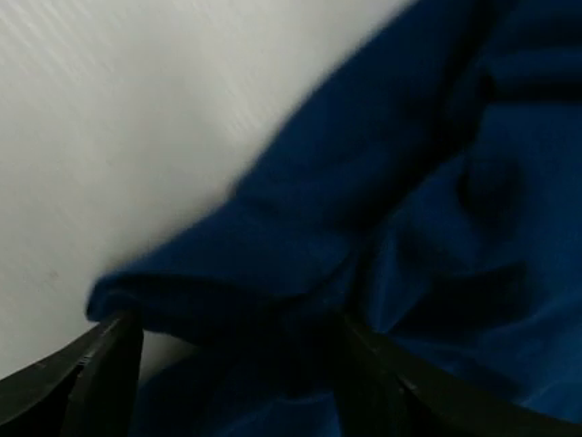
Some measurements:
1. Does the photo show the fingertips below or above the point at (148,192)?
below
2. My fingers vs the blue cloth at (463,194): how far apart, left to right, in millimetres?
right: 71 mm
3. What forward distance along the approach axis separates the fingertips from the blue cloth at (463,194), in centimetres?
3.7 cm
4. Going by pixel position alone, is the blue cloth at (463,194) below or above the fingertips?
above
